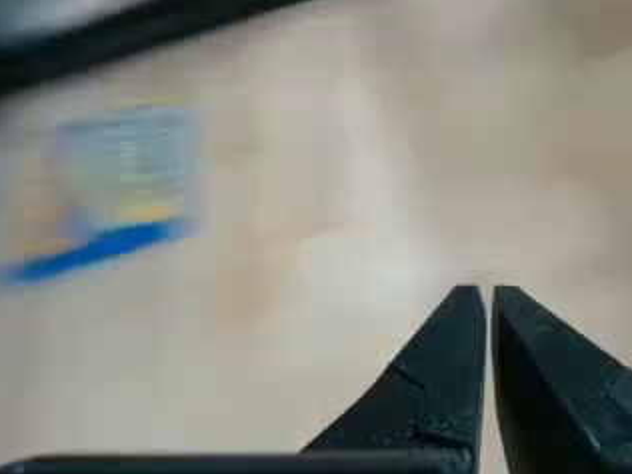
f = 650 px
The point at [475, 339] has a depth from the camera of 83 mm.
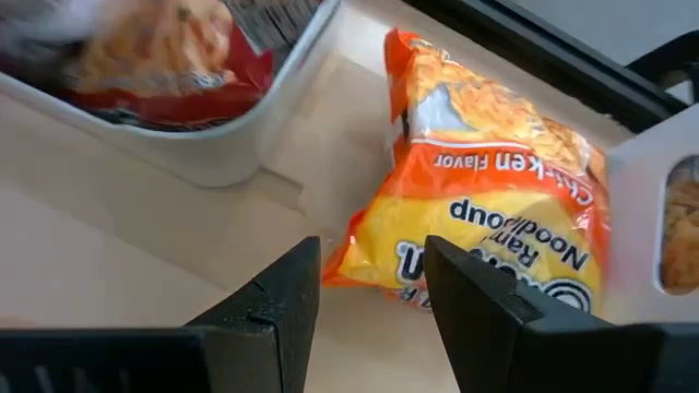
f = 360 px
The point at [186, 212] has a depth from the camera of 162 mm.
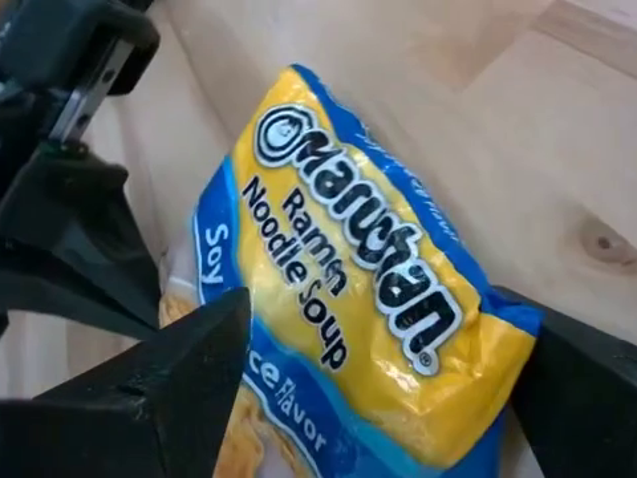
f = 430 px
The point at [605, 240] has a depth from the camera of 93 mm.
